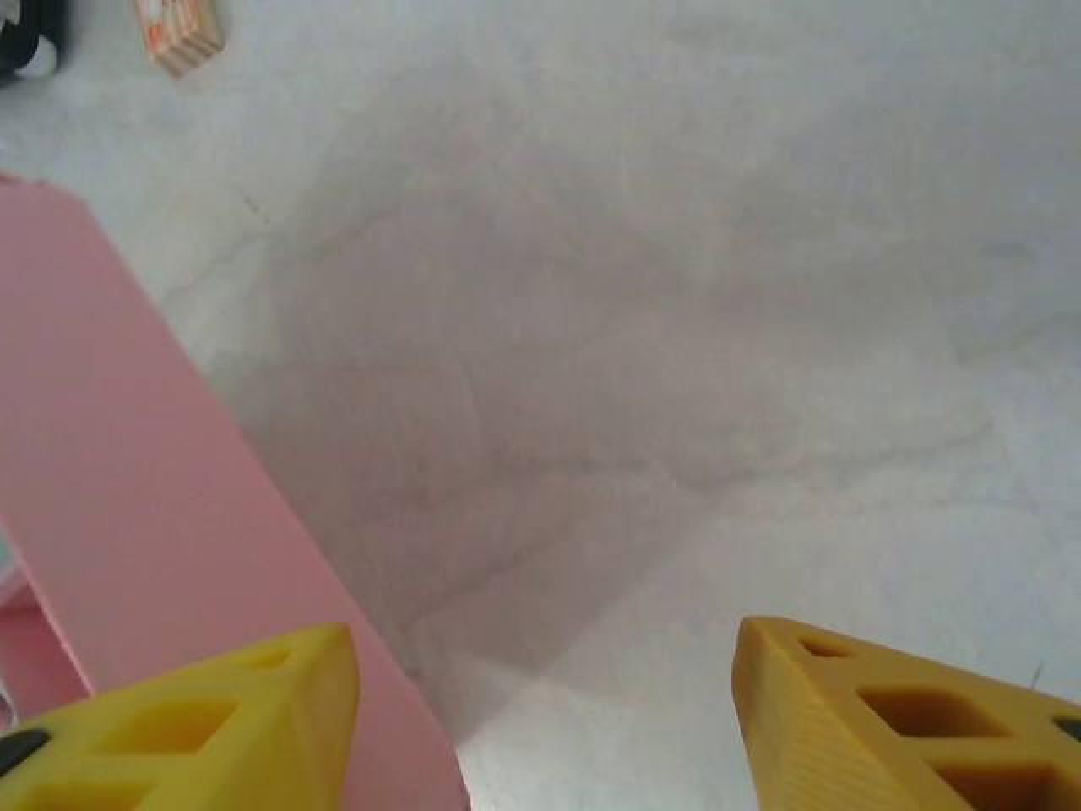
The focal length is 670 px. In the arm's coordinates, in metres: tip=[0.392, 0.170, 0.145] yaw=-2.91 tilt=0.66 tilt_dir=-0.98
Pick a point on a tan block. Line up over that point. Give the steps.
Tan block: at (178, 31)
Spot straight below the gripper: (647, 571)
Gap right in the picture ≈ -0.188 m
Gap up in the picture ≈ 0.223 m
Picture right, in the arm's axes = (cos(yaw), sin(yaw)) = (cos(-2.91), sin(-2.91)) = (-0.973, -0.230)
Picture up, in the arm's axes = (-sin(yaw), cos(yaw)) = (0.230, -0.973)
Move = gap right × picture right + gap up × picture up = -0.188 × (-0.973, -0.230) + 0.223 × (0.230, -0.973) = (0.234, -0.174) m
New position = tip + move = (0.392, 0.170) + (0.234, -0.174) = (0.626, -0.004) m
Distance to move = √(0.234² + (-0.174)²) = 0.292 m
Lined up before moving (within 0.02 m)? 0.292 ≥ 0.02, so no
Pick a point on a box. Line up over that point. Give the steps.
Box: at (119, 473)
Spot straight below the gripper: (647, 571)
Gap right in the picture ≈ -0.069 m
Gap up in the picture ≈ 0.027 m
Picture right, in the arm's axes = (cos(yaw), sin(yaw)) = (cos(-2.91), sin(-2.91)) = (-0.973, -0.230)
Picture up, in the arm's axes = (-sin(yaw), cos(yaw)) = (0.230, -0.973)
Move = gap right × picture right + gap up × picture up = -0.069 × (-0.973, -0.230) + 0.027 × (0.230, -0.973) = (0.073, -0.010) m
New position = tip + move = (0.392, 0.170) + (0.073, -0.010) = (0.465, 0.160) m
Distance to move = √(0.073² + (-0.010)²) = 0.074 m
Lined up before moving (within 0.02 m)? 0.074 ≥ 0.02, so no
